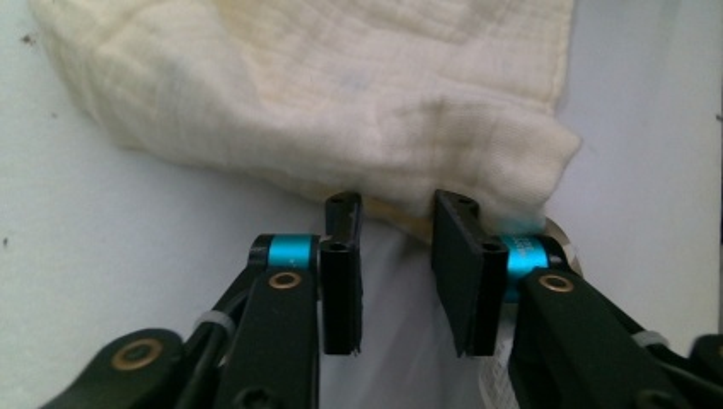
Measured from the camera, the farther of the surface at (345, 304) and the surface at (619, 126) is the surface at (619, 126).
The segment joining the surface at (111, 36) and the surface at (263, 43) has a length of 5 centimeters.
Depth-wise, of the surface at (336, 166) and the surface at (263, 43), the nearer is the surface at (336, 166).
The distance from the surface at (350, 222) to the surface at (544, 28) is 15 centimeters.
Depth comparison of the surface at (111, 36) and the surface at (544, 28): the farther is the surface at (544, 28).
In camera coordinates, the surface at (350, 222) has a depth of 8 centimeters.
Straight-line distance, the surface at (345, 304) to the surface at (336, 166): 4 centimeters.
